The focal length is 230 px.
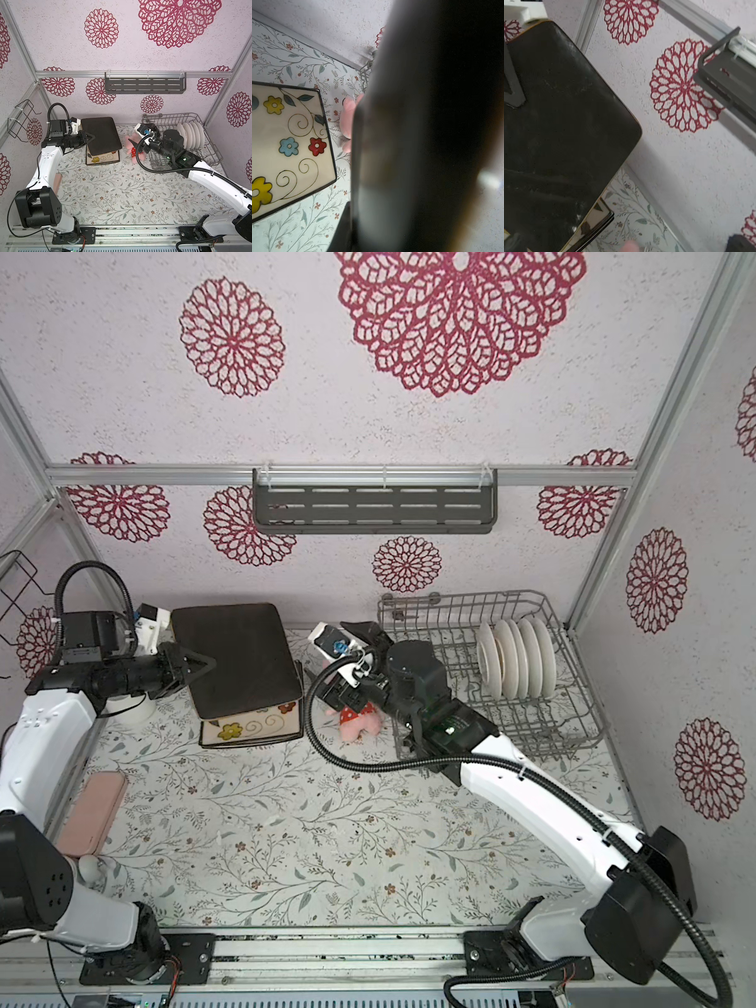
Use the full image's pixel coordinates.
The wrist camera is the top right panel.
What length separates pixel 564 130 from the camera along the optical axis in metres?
0.289

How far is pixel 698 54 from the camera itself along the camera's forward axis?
0.529m

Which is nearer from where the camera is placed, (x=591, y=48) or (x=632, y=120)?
(x=632, y=120)

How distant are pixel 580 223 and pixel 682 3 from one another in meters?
0.463

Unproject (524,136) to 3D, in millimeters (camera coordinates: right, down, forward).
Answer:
(-121, 11, 267)

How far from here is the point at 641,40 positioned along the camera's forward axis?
0.628m

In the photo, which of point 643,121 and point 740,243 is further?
point 643,121

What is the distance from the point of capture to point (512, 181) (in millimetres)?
253

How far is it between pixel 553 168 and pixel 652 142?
1.339 ft

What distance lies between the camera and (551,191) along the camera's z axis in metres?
0.269

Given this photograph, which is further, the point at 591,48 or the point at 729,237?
the point at 591,48

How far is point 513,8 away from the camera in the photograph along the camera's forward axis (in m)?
0.270

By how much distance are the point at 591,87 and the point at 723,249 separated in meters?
0.490

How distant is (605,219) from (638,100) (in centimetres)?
31.6

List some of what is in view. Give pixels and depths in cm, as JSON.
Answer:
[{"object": "dark square plate", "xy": [520, 147], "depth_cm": 26.3}]

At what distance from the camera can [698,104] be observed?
55.0cm

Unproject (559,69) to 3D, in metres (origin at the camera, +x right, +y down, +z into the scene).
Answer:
(-0.091, -0.069, 0.297)

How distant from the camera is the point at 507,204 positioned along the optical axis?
0.807ft
